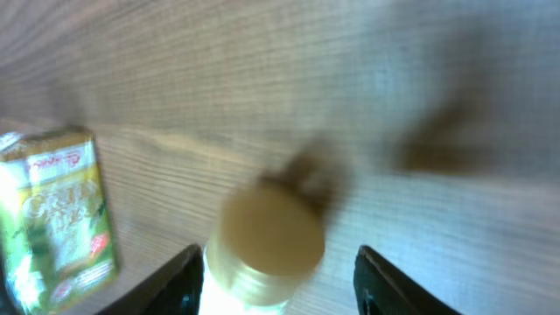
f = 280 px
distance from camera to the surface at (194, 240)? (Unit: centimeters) Approximately 19.2 cm.
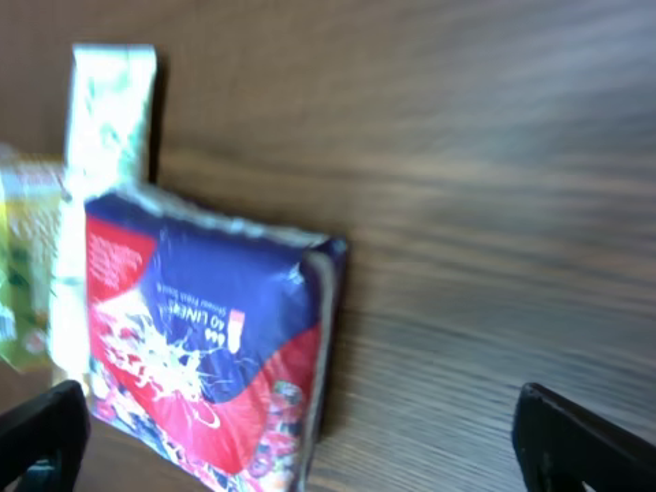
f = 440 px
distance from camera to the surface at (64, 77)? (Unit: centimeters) Approximately 27.9 cm.
